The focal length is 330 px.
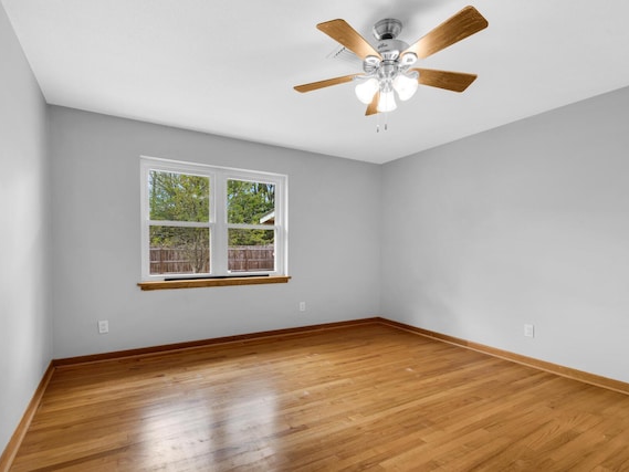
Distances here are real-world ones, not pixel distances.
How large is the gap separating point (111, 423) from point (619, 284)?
3.94 m

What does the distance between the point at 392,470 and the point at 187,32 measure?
2727mm

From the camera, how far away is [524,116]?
330 cm

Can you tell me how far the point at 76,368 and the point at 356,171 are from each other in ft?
13.3

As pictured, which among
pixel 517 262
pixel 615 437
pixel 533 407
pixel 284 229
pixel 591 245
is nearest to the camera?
pixel 615 437

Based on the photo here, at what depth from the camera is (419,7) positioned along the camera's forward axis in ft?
5.84

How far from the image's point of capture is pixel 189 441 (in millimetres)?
1989

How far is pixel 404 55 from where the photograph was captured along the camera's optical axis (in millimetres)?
1839

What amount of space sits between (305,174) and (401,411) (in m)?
3.13

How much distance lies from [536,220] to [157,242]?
12.9 ft

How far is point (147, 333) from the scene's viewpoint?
3528 millimetres

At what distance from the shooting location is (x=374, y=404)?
246cm

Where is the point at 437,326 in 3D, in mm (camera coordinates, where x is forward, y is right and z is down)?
(4237, 1572, 1158)

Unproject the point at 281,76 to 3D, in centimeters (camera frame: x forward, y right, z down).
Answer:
(254, -25, -121)

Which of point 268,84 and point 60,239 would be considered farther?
point 60,239

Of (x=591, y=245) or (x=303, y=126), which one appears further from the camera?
(x=303, y=126)

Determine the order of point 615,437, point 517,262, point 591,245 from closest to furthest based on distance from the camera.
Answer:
point 615,437 < point 591,245 < point 517,262

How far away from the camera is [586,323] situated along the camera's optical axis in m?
2.88

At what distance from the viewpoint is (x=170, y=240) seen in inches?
148

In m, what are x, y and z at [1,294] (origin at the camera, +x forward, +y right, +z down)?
(1.78, -1.64, 0.31)

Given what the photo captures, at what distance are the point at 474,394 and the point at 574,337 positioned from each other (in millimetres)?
1160

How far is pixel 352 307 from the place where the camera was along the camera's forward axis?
16.2 feet
